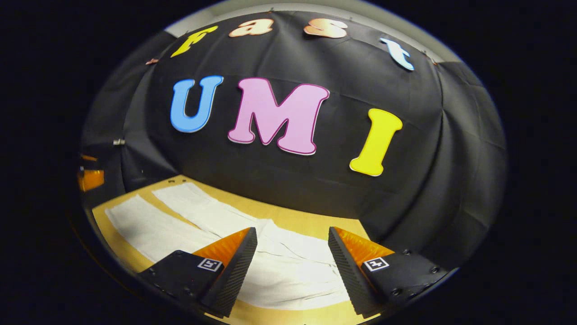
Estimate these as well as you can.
How far apart, point to point, are the point at (293, 64) and the point at (232, 147), in centimetres? Answer: roughly 46.2 centimetres
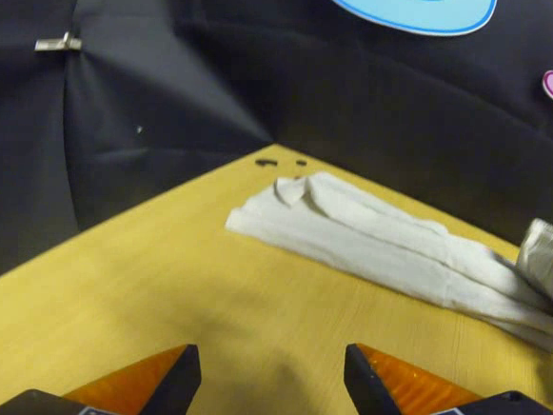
How far apart, point to point, are the point at (387, 53) and the point at (360, 54), in centimetres? Answer: roughly 4.8 centimetres
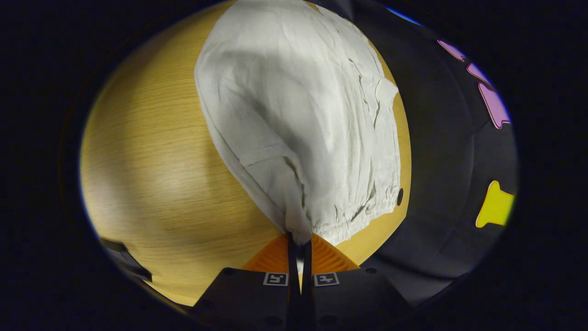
How far apart, point to point, are the point at (364, 82) and the point at (293, 80), in centimetres? Answer: roughly 17.0 centimetres
